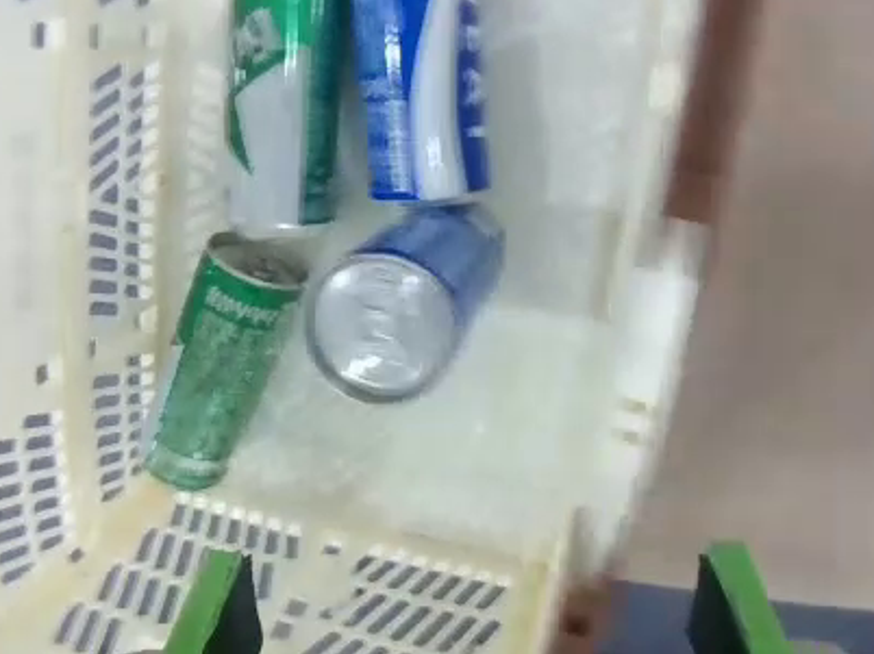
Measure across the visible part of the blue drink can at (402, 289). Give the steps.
True span ≈ 4.3 cm
Endpoints: (362, 249), (457, 344)
Span in pixels = √((457 − 362)² + (344 − 249)²) = 134 px
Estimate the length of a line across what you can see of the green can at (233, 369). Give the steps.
True span ≈ 4.6 cm
Endpoints: (177, 349), (265, 380)
Span in pixels = √((265 − 177)² + (380 − 349)²) = 93 px
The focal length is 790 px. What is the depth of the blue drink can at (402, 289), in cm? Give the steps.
Depth = focal length × true span / span in pixels = 790 × 4.3 / 134 = 25.4 cm
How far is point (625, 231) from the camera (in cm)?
34.2
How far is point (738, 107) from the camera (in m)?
0.138
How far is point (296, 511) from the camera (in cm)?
43.3
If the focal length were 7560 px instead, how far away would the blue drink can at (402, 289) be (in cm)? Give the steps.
Depth = focal length × true span / span in pixels = 7560 × 4.3 / 134 = 242.6 cm
